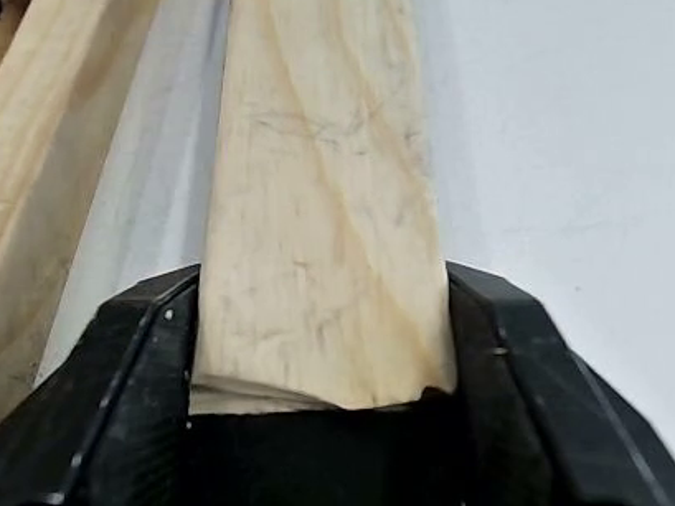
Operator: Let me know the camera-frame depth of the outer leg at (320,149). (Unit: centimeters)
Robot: 9.3 centimeters
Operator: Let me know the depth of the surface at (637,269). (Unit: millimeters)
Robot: 107 millimeters
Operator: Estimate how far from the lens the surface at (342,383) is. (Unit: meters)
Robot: 0.074 meters
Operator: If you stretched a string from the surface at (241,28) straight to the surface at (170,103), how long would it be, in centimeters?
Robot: 3.2 centimeters
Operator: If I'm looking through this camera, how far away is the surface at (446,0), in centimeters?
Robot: 13.5 centimeters
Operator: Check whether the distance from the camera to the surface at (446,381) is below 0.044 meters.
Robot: no
